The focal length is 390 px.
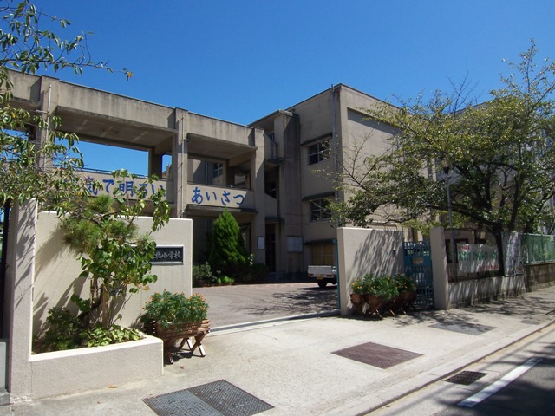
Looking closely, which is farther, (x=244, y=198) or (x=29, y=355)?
(x=244, y=198)

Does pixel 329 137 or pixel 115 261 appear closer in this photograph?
pixel 115 261

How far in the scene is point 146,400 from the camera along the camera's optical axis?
15.4 feet

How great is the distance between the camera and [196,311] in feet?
20.3

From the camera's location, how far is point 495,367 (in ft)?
20.6

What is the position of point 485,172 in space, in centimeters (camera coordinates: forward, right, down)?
(1498, 793, -134)

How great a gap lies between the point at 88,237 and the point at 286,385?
3.50 meters

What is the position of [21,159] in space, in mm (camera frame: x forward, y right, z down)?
(4875, -3186, -609)

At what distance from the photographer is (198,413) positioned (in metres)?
4.37

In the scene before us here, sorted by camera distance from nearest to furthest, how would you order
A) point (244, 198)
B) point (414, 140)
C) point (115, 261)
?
point (115, 261) → point (414, 140) → point (244, 198)

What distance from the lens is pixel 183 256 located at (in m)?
7.06

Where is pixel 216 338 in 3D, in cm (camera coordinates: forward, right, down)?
(766, -119, 255)

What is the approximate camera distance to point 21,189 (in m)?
4.72

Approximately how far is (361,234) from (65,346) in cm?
770

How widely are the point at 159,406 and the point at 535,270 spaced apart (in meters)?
17.6

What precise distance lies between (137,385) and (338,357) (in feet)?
10.6

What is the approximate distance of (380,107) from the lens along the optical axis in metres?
16.2

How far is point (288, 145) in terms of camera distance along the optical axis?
2716 centimetres

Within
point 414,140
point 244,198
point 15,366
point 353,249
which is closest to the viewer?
point 15,366

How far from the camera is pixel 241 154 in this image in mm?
26062

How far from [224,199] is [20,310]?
61.4 ft

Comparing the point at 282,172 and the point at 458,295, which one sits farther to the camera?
the point at 282,172

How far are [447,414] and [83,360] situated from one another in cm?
438
